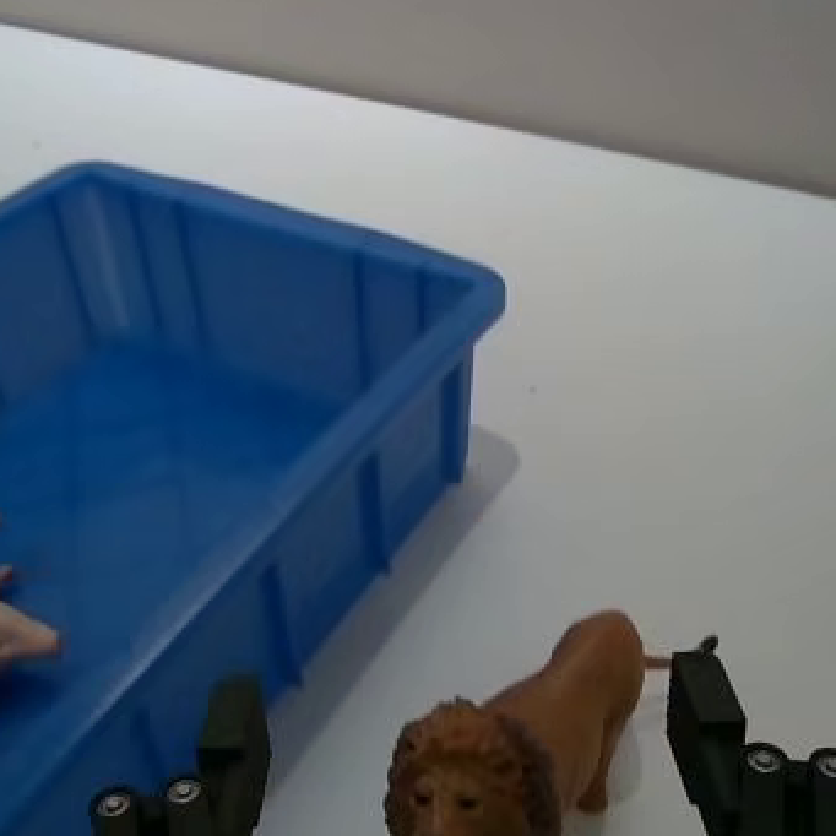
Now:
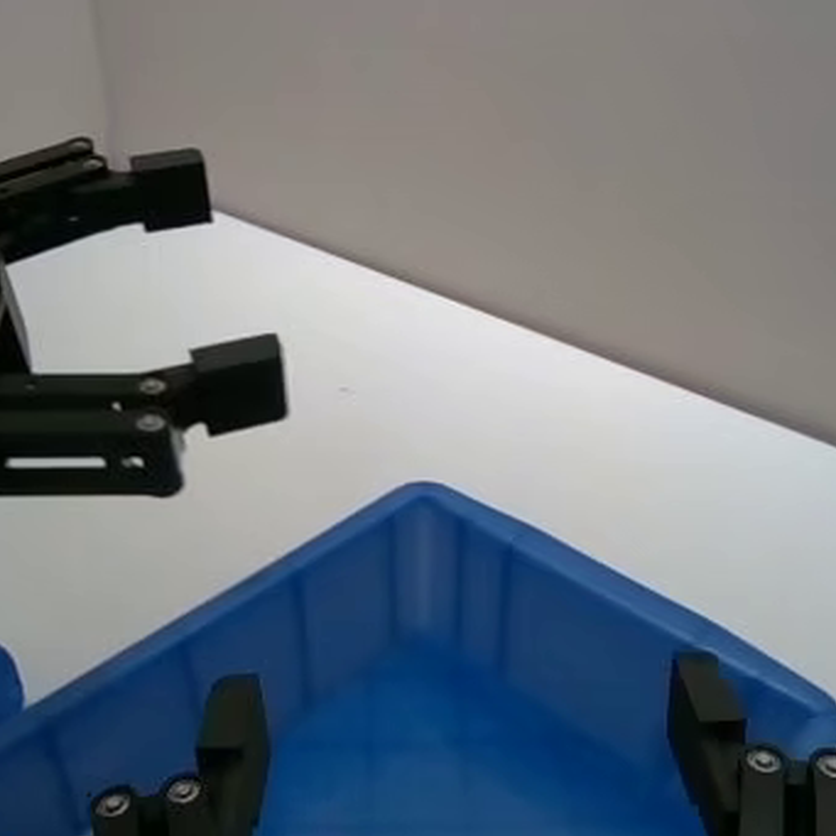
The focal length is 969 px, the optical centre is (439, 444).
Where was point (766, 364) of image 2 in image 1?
[462, 63]
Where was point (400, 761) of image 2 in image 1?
[104, 440]
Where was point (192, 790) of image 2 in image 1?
on the gripper
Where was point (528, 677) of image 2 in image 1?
[229, 347]
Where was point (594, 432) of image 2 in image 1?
[299, 150]
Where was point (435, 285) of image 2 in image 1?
[127, 42]
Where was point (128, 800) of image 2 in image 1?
on the gripper
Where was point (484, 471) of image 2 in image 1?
hidden
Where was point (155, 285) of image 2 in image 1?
out of view
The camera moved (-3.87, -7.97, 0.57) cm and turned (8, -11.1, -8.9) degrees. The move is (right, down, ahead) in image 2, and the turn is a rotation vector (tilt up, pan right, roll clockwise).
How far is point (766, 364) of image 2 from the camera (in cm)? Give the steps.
Same point in image 1: (462, 63)
Lens distortion: small
With the camera's turn undone = (462, 63) rotated by (-8, 11.1, 8.9) degrees = (696, 226)
Shift in y = 226 - 364 = -138 px
Pixels from centre = 226 - 444 = -218 px
Depth = (focal length · move down - pixels from centre · move ahead) / shift = (969 · (-7.97) - (-218) · 0.57) / (-138) = (-7722.93 - (-124.26)) / (-138) = -7598.67 / (-138) = 55.1 cm
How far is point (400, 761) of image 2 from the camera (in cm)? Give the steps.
Same point in image 1: (104, 440)
Lens distortion: small
With the camera's turn undone = (104, 440) rotated by (-8, 11.1, 8.9) degrees = (296, 537)
Shift in y = 537 - 761 = -224 px
Pixels from centre = 537 - 444 = 93 px
Depth = (focal length · move down - pixels from centre · move ahead) / shift = (969 · (-7.97) - 93 · 0.57) / (-224) = (-7722.93 - 53.01) / (-224) = -7775.94 / (-224) = 34.7 cm
